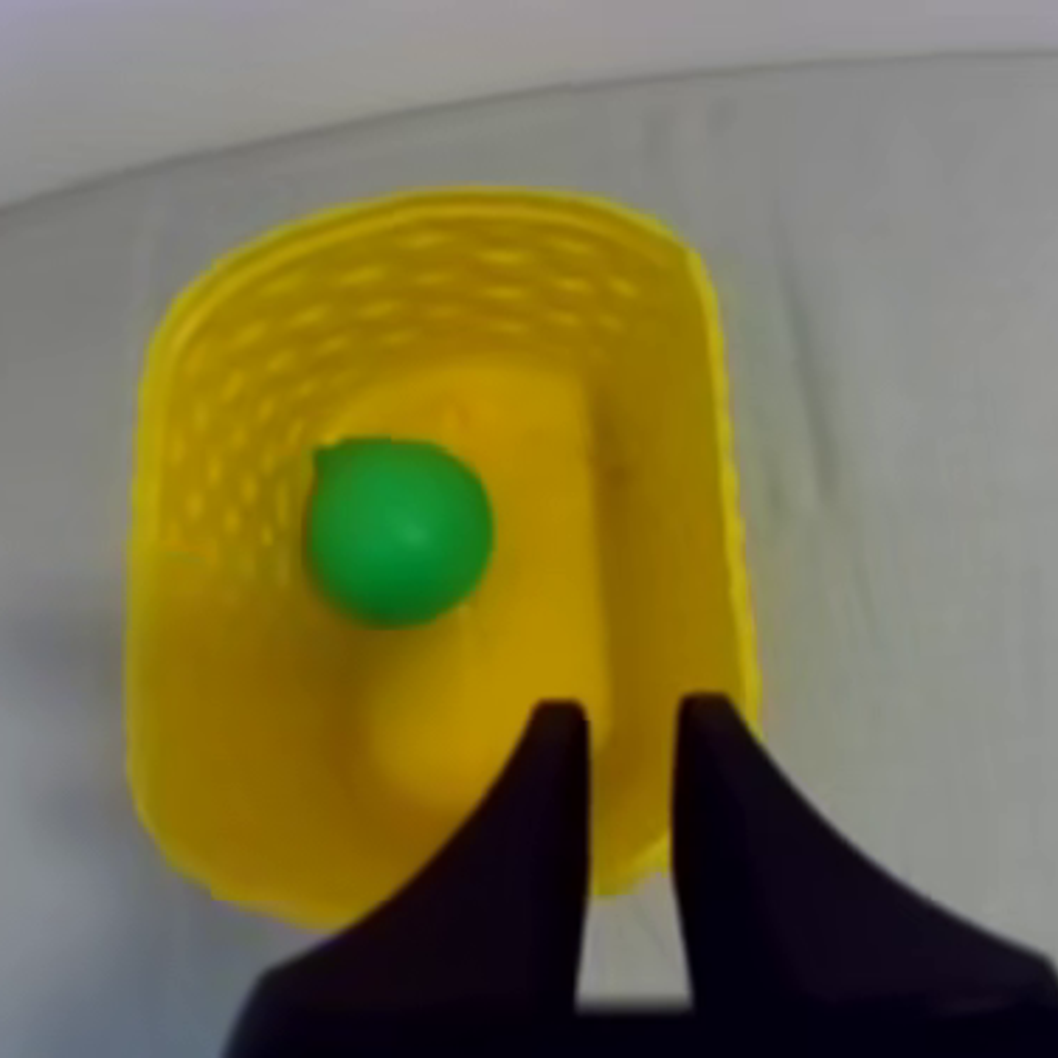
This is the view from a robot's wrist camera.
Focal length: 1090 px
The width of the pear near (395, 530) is 65 mm.
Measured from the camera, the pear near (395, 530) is 367 mm away.
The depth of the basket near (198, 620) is 341 mm.
